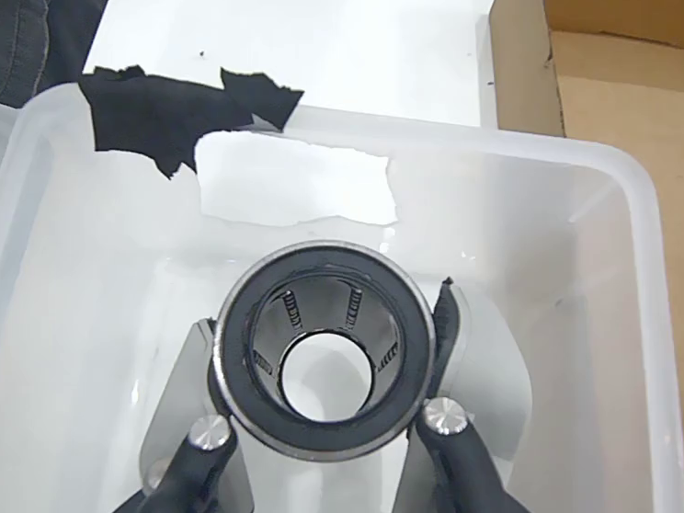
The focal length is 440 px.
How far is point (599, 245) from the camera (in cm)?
14.6
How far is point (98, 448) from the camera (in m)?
0.19
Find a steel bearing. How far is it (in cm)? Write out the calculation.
Location: (321, 436)
Edges: (264, 444), (384, 258)
Size in the image = √((384 − 264)² + (444 − 258)²) = 221 px
Actual size ≈ 5.2 cm
Distance from the camera = focal length × actual size / size in the image = 440 × 5.2 / 221 = 10.4 cm
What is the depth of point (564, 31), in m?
0.28
